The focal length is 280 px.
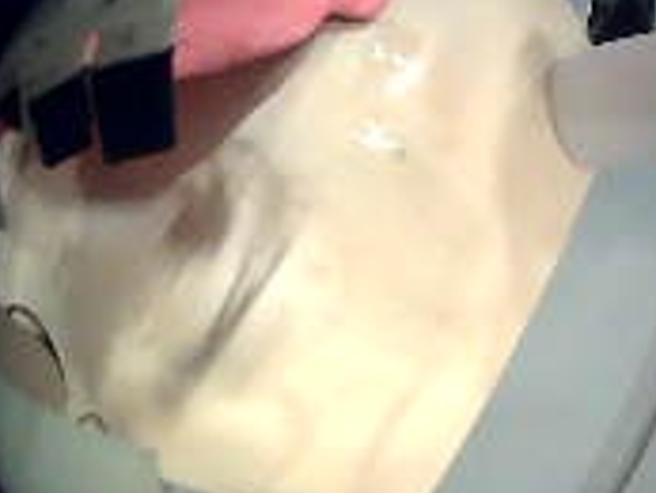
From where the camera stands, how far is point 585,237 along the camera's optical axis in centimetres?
62.4

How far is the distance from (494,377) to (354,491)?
0.22m

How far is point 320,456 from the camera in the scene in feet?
0.80

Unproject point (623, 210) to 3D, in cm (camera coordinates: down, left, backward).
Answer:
(-14.0, -85.3, -53.2)

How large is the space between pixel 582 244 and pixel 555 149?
60.1 cm

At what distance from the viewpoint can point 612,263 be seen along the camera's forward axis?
50.7 cm

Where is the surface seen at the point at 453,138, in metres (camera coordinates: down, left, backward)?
(-0.105, -0.109, -0.243)

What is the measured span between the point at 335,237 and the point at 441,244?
0.329ft

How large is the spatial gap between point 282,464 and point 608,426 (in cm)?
68.7

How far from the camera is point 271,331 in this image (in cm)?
22.7

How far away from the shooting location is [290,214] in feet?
0.73

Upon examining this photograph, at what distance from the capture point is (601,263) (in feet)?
1.77

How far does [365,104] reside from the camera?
0.22m

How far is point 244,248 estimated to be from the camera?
218 mm

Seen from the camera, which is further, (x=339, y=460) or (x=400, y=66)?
(x=339, y=460)

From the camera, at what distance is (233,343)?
0.22 metres

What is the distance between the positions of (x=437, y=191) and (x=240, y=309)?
0.19m

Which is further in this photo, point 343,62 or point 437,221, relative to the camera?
point 437,221

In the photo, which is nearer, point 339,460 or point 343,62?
point 343,62

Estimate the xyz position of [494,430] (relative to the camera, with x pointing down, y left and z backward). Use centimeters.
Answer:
(53.0, -41.9, -60.5)
